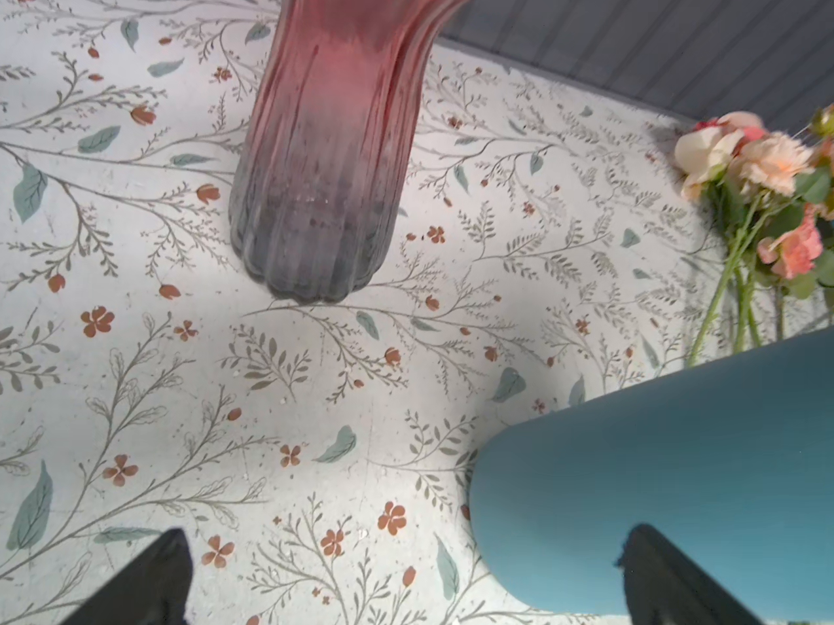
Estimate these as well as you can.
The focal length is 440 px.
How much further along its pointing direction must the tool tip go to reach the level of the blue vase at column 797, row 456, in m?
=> 0.026 m.
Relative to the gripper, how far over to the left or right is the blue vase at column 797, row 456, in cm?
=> 10.6 cm to the right.
